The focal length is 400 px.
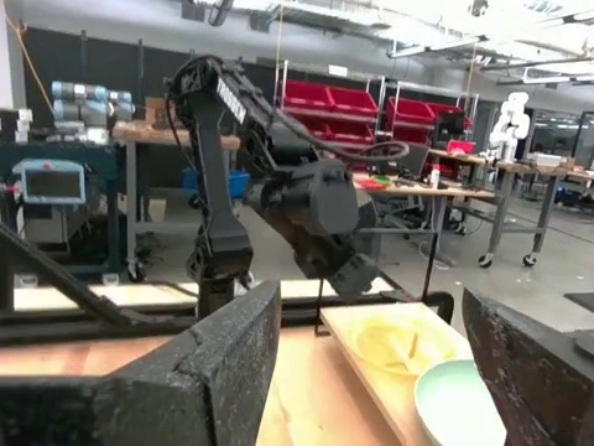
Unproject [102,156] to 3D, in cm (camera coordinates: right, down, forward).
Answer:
(-109.0, -37.2, 232.4)

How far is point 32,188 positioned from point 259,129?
220.7 cm

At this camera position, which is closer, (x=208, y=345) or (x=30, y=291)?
(x=208, y=345)

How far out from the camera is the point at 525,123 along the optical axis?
301.1 centimetres

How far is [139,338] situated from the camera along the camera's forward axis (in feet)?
1.951

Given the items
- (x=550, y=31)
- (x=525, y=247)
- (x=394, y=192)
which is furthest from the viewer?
(x=550, y=31)

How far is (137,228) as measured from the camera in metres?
2.566

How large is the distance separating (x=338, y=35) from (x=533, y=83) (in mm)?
2636

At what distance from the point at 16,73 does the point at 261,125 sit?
4.848 m

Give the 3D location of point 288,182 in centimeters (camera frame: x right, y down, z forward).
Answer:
(-0.8, -4.4, 44.3)

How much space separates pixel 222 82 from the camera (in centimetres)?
53.2

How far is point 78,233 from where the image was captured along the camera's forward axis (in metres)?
2.573

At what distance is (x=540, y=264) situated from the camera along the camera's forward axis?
3.573 meters

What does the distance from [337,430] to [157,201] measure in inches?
118.07

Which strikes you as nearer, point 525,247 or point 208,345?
point 208,345

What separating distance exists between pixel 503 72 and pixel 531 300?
3639 mm

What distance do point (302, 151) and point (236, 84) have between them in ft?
0.466

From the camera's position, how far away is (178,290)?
0.732 meters

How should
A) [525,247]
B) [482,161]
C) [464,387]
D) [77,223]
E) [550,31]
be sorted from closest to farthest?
[464,387] < [77,223] < [482,161] < [525,247] < [550,31]

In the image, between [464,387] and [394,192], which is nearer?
[464,387]

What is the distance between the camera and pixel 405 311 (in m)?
0.648

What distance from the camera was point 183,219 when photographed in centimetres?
293.7

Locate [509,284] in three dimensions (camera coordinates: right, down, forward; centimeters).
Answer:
(169.2, 48.8, 305.5)
